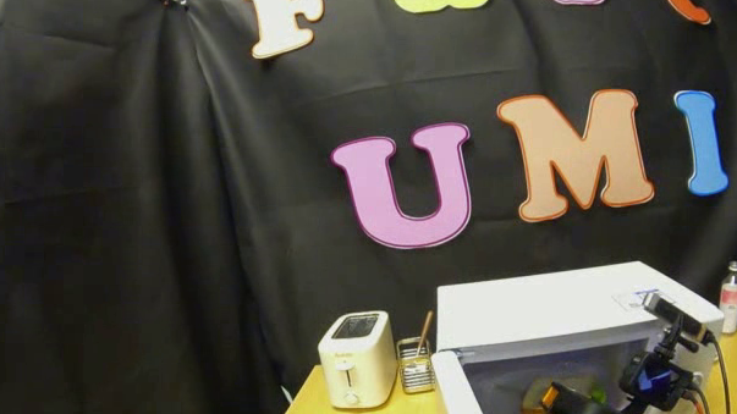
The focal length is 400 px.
Which of these is closer to the viewer: the spot at [482, 325] or the spot at [601, 176]?
Answer:
The spot at [482, 325]
Which sits further from the lens, the spot at [531, 103] or the spot at [92, 365]?
Answer:
The spot at [531, 103]
Is it more than 1000 millimetres from the camera to the spot at [160, 395]?
Answer:
No
does the spot at [3, 231] sit closer to the lens than the spot at [104, 341] does
Answer:
Yes
